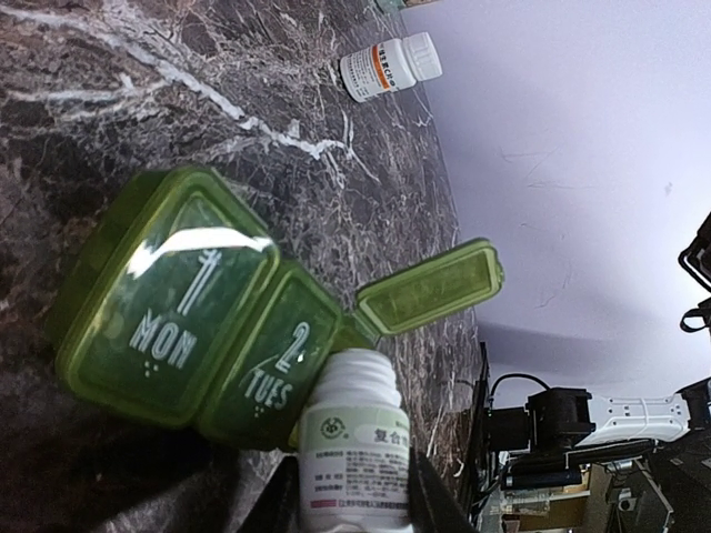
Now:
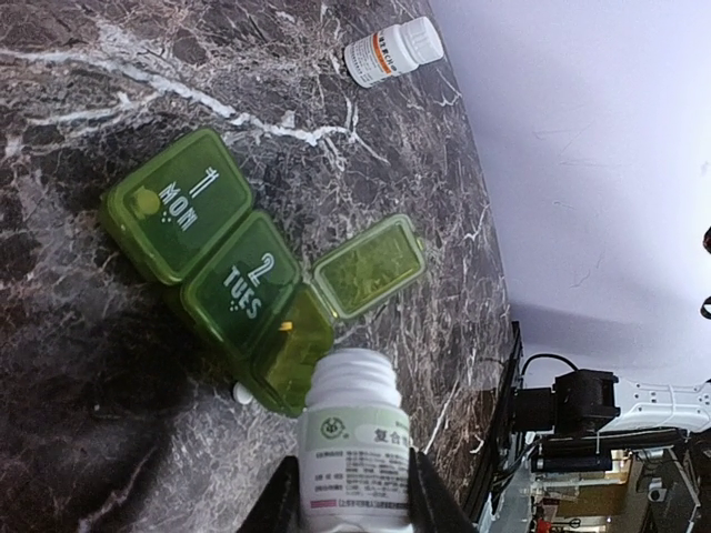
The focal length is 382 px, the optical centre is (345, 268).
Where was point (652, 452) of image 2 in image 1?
[621, 464]
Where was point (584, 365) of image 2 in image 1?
[555, 384]
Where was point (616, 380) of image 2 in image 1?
[589, 396]
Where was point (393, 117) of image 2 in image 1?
[382, 134]
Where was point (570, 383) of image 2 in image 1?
[545, 402]
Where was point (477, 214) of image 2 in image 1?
[449, 236]
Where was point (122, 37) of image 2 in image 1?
[128, 11]
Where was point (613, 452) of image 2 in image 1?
[581, 466]
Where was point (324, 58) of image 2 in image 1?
[323, 67]
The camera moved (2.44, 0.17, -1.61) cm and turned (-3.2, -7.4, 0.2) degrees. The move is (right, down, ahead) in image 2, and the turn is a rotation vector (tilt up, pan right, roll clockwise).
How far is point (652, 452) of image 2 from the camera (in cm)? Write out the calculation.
Same point in image 1: (621, 464)
Lens distortion: too large to triangulate
Depth ~ 54.6 cm
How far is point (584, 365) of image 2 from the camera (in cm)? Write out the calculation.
Same point in image 1: (555, 384)
Lens distortion: too large to triangulate
Depth ~ 61.9 cm
